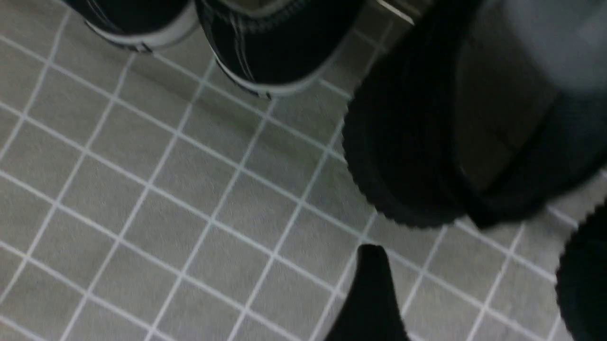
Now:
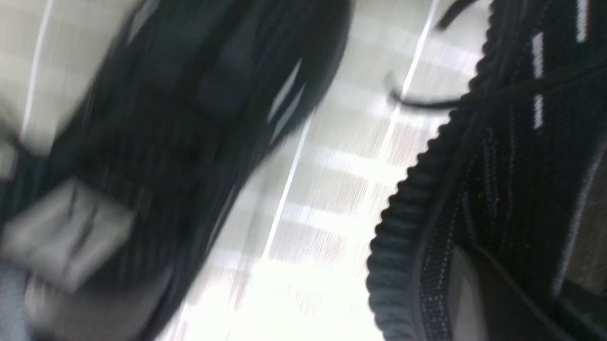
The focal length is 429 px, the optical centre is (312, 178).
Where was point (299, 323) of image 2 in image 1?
out of view
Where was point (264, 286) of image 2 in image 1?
out of view
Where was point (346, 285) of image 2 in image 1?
out of view
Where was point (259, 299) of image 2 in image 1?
out of view
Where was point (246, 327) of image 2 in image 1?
out of view
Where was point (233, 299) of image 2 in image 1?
out of view
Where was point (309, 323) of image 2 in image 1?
out of view
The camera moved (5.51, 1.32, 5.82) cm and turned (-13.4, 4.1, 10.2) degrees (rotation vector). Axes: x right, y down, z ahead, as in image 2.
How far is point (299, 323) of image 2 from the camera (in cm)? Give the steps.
Same point in image 1: out of view, so can't triangulate
Depth by eye ~ 26.3 cm
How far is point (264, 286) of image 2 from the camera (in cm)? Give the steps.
Same point in image 1: out of view, so can't triangulate
Depth by eye ~ 25.8 cm
